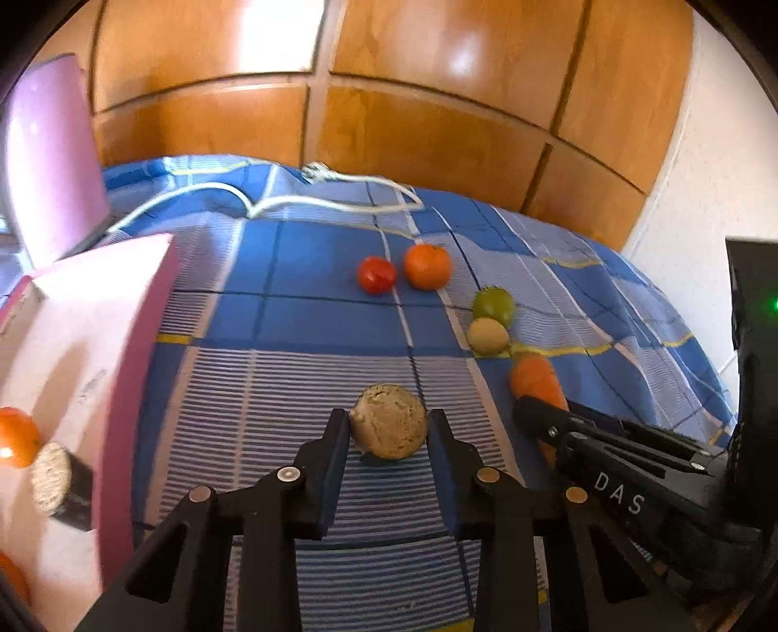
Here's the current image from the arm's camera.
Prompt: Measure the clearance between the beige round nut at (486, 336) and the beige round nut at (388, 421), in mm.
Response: Roughly 84 millimeters.

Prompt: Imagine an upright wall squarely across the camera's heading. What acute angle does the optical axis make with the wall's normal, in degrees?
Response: Roughly 39 deg.

